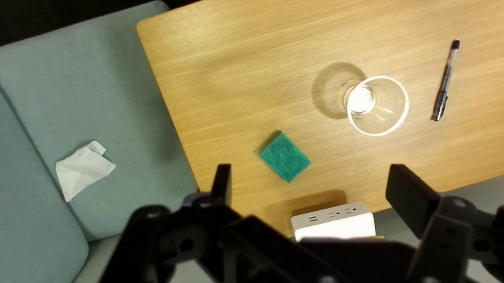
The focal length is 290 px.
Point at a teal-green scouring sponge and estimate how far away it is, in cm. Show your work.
Location: (284, 157)
Edge pixels: (266, 139), (300, 173)
Size in pixels = √((300 - 266)² + (173 - 139)²) = 48 px
Physical size ≈ 9.1 cm
Distance from the camera = focal length × physical size / size in pixels = 290 × 9.1 / 48 = 55.0 cm
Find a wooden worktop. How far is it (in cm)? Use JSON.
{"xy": [244, 43], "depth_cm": 48.9}
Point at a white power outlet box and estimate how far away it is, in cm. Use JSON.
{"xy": [334, 221], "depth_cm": 51.9}
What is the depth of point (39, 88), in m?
0.740
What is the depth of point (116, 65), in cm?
73.2
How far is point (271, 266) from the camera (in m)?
0.077
